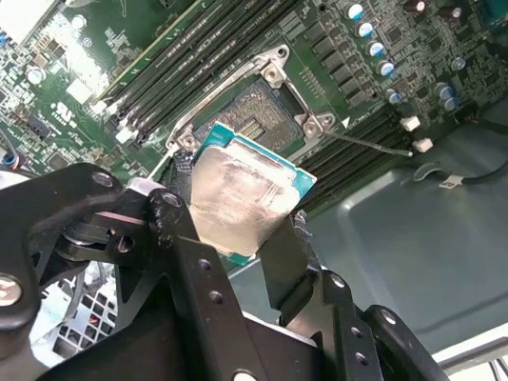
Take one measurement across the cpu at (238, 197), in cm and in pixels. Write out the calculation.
Physical size: about 4.0 cm
Edges: (192, 170), (280, 222)
Size in pixels = sqrt((280 - 192)^2 + (222 - 170)^2) = 102 px
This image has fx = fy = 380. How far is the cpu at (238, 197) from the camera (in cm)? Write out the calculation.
Distance from the camera = focal length * physical size / size in pixels = 380 * 4.0 / 102 = 14.9 cm
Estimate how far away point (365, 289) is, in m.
0.229
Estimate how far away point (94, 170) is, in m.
0.106
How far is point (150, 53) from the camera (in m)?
0.231
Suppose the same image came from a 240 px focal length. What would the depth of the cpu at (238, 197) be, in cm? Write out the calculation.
Distance from the camera = focal length * physical size / size in pixels = 240 * 4.0 / 102 = 9.4 cm
